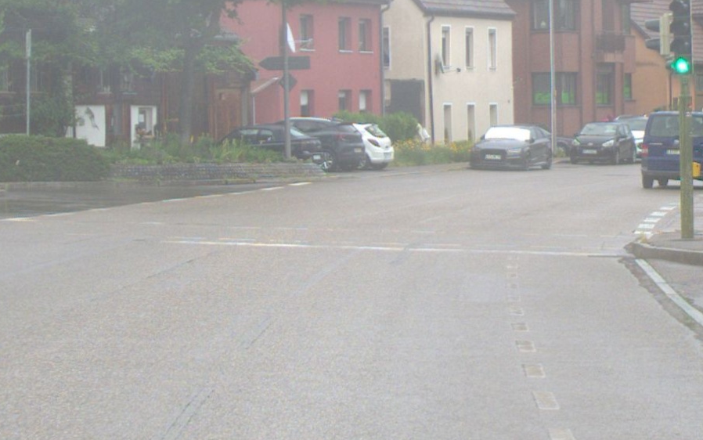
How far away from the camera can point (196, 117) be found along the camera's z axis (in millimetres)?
77118

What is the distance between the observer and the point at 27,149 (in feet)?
203

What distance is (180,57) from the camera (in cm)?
7453

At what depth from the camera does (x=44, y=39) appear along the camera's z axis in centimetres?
6851

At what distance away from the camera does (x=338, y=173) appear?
69551 mm

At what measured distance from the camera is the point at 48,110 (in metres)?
68.6

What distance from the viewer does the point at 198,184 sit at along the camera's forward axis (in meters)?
63.6

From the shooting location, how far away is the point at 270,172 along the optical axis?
6619cm

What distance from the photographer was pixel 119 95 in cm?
7246
